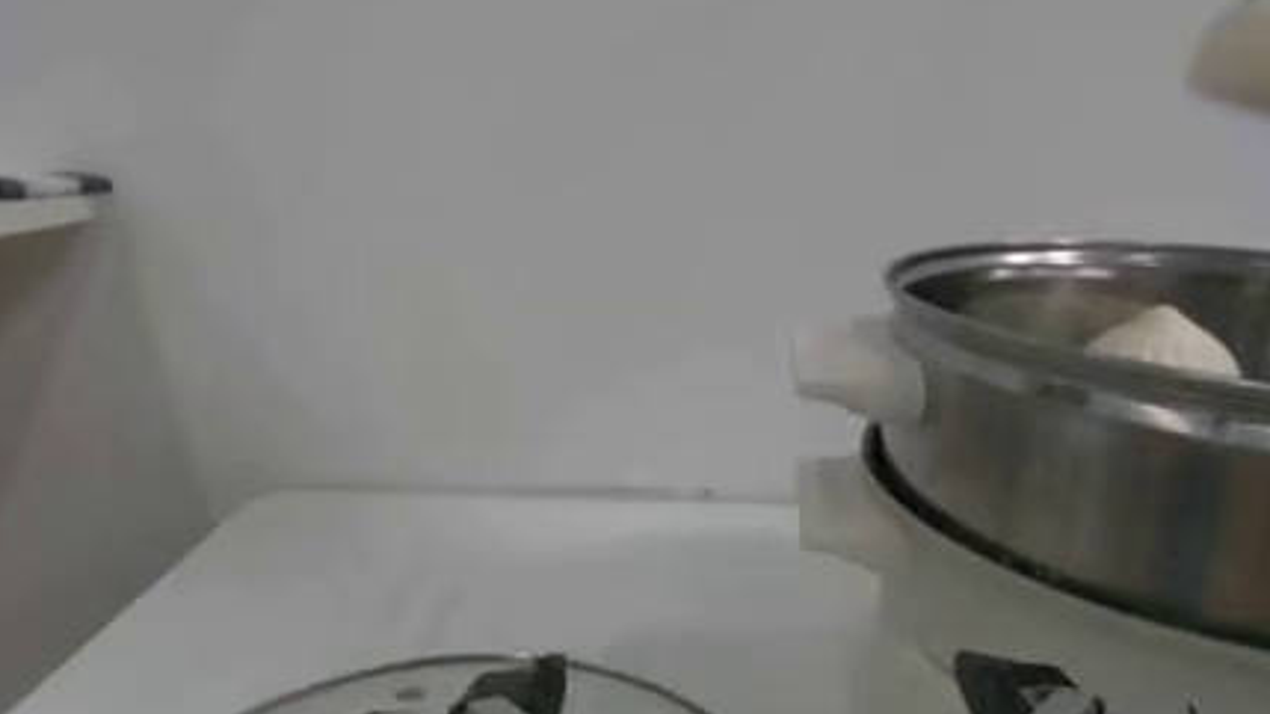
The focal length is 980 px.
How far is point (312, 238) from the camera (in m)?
0.668
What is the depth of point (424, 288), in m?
0.679
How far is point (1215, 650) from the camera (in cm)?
27.1
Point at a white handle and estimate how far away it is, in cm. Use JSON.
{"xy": [854, 368], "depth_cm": 35.2}
